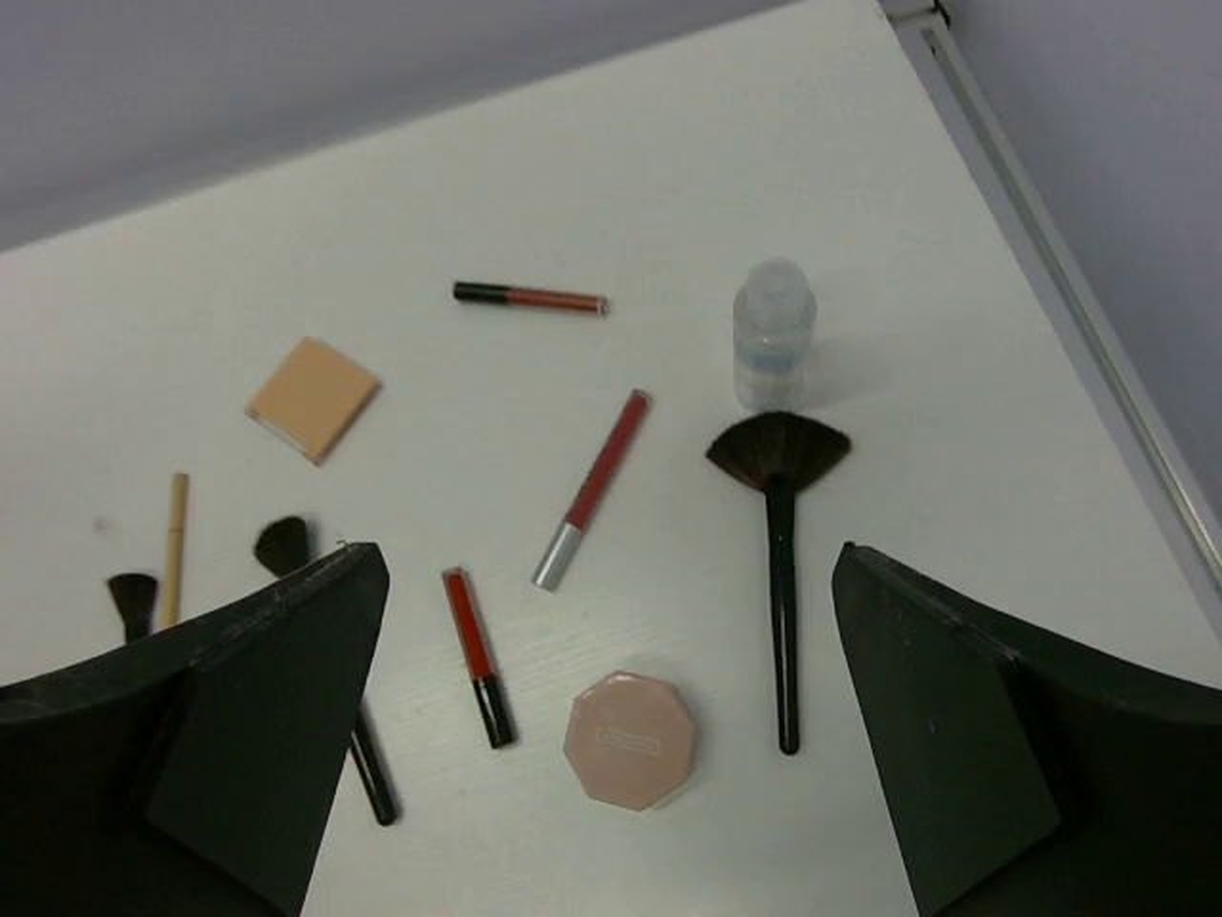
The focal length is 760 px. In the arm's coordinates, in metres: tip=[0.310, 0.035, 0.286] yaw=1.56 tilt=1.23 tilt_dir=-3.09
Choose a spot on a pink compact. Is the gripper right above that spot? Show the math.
Pink compact: at (631, 740)
Going straight down, the gripper lands at: (693, 681)
Offset right in the picture: about -0.031 m
Offset up in the picture: about -0.030 m
Picture right, in the arm's axes = (cos(yaw), sin(yaw)) = (cos(1.56), sin(1.56)) = (0.011, 1.000)
Picture up, in the arm's axes = (-sin(yaw), cos(yaw)) = (-1.000, 0.011)
Move = offset right * picture right + offset up * picture up = -0.031 * (0.011, 1.000) + (-0.030) * (-1.000, 0.011) = (0.030, -0.031) m
Target = tip + move = (0.310, 0.035) + (0.030, -0.031) = (0.340, 0.004) m
Distance to move = sqrt(0.030^2 + (-0.031)^2) = 0.043 m
Lined up (within 0.02 m)? 0.043 >= 0.02, so no
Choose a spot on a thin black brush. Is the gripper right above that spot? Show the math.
Thin black brush: at (778, 453)
Going straight down, the gripper lands at: (693, 681)
Offset right in the picture: about 0.053 m
Offset up in the picture: about 0.124 m
Picture right, in the arm's axes = (cos(yaw), sin(yaw)) = (cos(1.56), sin(1.56)) = (0.011, 1.000)
Picture up, in the arm's axes = (-sin(yaw), cos(yaw)) = (-1.000, 0.011)
Move = offset right * picture right + offset up * picture up = 0.053 * (0.011, 1.000) + 0.124 * (-1.000, 0.011) = (-0.123, 0.054) m
Target = tip + move = (0.310, 0.035) + (-0.123, 0.054) = (0.187, 0.089) m
Distance to move = sqrt((-0.123)^2 + 0.054^2) = 0.134 m
Lined up (within 0.02 m)? 0.134 >= 0.02, so no
